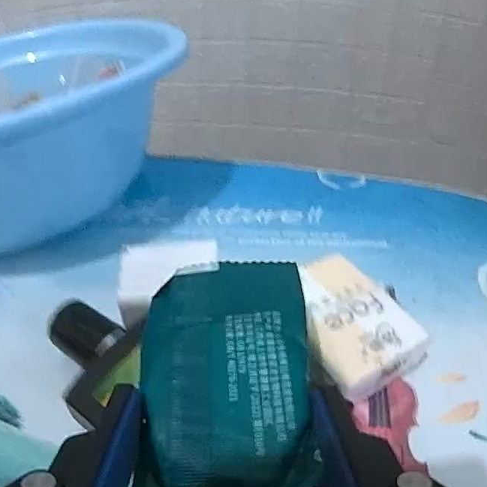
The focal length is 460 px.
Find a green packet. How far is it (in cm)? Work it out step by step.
Pixel: (229, 437)
Edge pixels: (142, 390), (307, 393)
Span in the image = sqrt((307 - 142)**2 + (393 - 390)**2) = 165 px
True span ~ 4.2 cm
Distance from the camera = focal length * true span / span in the image = 460 * 4.2 / 165 = 11.7 cm
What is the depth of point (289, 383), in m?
0.116
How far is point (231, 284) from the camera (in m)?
0.138
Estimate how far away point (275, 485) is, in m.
0.107
